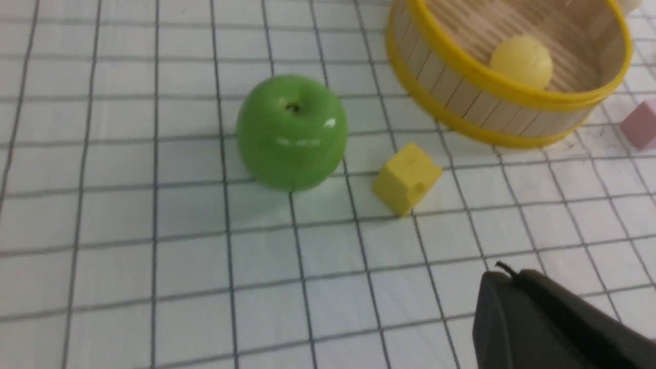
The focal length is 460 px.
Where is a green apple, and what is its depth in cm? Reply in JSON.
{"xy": [292, 129], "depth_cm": 29.7}
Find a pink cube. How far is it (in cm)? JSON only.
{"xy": [638, 124], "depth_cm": 45.5}
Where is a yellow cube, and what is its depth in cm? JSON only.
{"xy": [408, 175], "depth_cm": 33.7}
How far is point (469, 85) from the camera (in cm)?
37.8
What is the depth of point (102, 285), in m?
0.290
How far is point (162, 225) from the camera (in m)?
0.316
